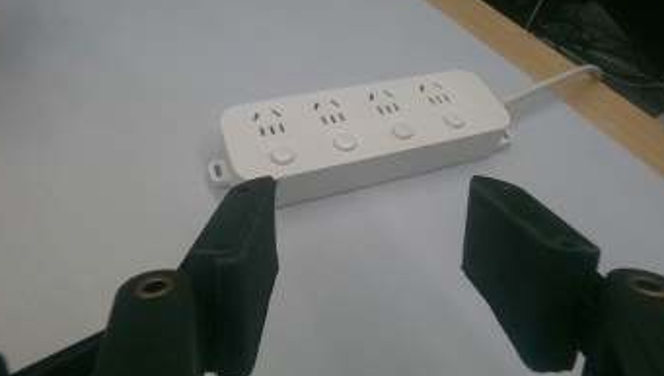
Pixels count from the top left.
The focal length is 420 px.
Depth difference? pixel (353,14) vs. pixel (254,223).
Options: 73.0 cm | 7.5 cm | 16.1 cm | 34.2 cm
34.2 cm
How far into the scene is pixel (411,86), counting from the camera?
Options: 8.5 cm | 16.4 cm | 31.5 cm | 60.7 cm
31.5 cm
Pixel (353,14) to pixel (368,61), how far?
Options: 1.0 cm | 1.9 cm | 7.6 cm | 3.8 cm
7.6 cm
